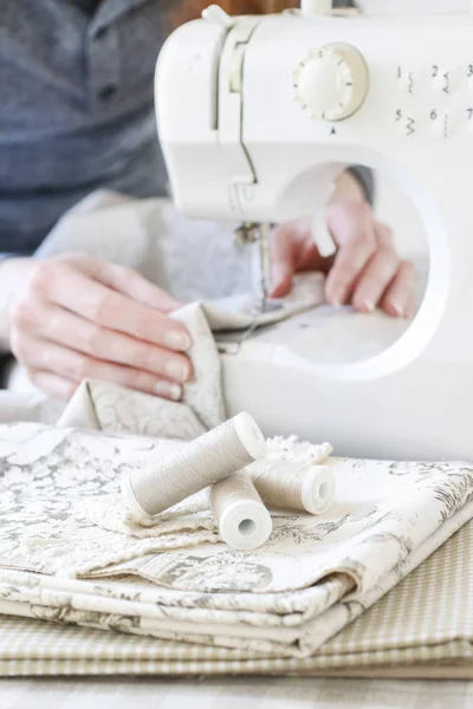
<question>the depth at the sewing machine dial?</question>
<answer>30.2 in.</answer>
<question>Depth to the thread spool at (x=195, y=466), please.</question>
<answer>26.6 in.</answer>
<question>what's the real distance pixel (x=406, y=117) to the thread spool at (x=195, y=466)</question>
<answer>8.7 in.</answer>
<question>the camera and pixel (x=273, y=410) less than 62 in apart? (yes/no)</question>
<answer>Yes.</answer>
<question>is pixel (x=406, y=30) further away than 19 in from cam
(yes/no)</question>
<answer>Yes.</answer>
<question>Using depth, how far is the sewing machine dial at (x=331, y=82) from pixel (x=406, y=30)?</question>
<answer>1.8 in.</answer>
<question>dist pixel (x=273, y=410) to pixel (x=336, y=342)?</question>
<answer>2.1 in.</answer>
